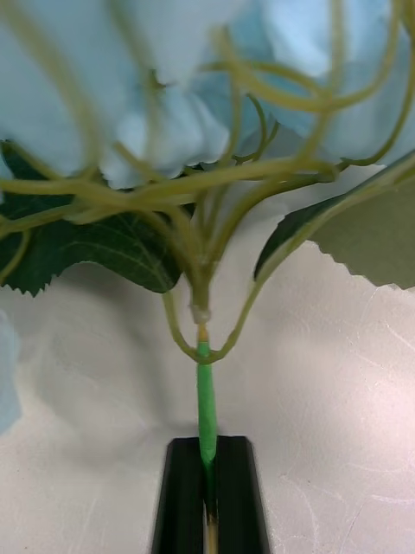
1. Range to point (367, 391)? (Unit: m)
0.106
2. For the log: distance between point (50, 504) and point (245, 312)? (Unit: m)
0.088
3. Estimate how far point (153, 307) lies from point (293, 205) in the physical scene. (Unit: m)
0.056
